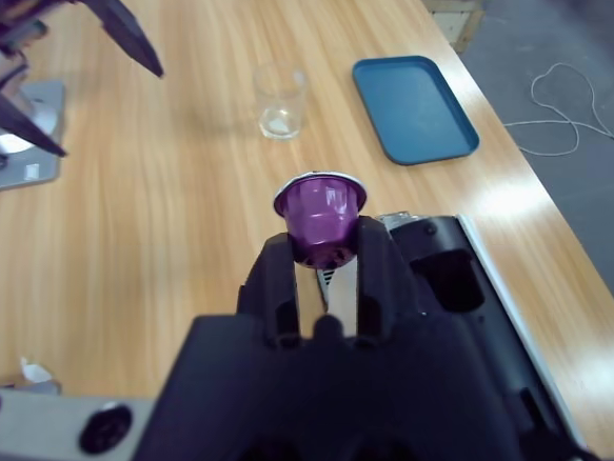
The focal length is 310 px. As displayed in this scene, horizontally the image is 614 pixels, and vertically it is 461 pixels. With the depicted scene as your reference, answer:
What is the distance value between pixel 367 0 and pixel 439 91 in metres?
0.301

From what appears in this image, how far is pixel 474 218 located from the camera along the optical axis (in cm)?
46.1

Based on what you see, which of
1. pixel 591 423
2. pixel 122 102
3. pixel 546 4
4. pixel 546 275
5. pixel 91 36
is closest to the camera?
pixel 591 423

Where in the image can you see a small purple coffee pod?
(319,216)

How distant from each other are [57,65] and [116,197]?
0.299m

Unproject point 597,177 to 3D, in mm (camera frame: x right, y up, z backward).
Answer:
(1554, 287, -1574)

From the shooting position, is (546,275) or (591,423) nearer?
(591,423)

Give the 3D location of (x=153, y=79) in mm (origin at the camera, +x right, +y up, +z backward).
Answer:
(-254, 250, -543)

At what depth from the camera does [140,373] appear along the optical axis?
341 millimetres

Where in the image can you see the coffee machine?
[475, 302]

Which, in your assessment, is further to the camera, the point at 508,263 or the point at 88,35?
the point at 88,35

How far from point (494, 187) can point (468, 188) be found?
0.047 metres

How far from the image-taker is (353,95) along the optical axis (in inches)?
22.21

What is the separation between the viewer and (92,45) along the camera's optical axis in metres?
0.571

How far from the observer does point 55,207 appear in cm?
42.5

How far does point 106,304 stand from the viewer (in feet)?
1.220

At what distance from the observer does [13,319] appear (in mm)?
358

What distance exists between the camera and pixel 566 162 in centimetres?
160.2

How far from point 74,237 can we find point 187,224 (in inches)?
5.36
